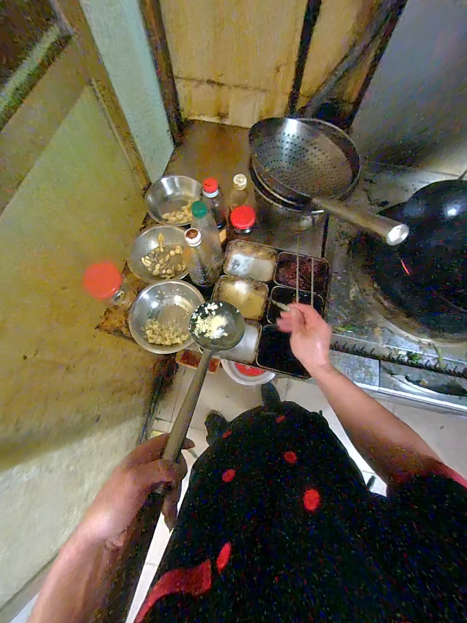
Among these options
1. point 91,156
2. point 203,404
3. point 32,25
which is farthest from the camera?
point 203,404

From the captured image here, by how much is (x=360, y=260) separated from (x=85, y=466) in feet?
3.513

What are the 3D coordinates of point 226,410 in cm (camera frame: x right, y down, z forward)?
(-4.0, 56.7, 130.3)

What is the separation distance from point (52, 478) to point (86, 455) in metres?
0.128

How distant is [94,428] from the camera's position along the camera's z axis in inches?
28.47

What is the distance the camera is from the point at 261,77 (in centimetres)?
74.1

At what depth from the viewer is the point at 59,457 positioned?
1.953 feet

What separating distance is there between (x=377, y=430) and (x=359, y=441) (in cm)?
3.7

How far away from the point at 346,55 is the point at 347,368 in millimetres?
846

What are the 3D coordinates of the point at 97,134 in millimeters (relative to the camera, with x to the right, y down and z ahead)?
(-291, -380, 491)

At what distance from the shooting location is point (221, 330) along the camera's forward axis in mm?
548

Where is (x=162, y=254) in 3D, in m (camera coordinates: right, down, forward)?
(-0.215, -0.173, 0.692)

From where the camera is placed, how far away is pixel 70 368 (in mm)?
560

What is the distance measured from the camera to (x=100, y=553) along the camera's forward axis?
0.230 metres

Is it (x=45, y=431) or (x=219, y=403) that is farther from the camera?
(x=219, y=403)

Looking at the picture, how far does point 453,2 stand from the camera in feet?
1.509

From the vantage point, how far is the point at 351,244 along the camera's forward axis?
27.69 inches

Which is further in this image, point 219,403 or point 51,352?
point 219,403

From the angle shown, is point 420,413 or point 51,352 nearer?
point 51,352

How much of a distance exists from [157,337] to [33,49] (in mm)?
528

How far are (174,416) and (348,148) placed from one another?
4.329 feet

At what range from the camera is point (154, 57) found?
70.3 centimetres

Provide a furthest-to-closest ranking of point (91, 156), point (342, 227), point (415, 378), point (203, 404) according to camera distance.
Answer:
1. point (203, 404)
2. point (342, 227)
3. point (415, 378)
4. point (91, 156)
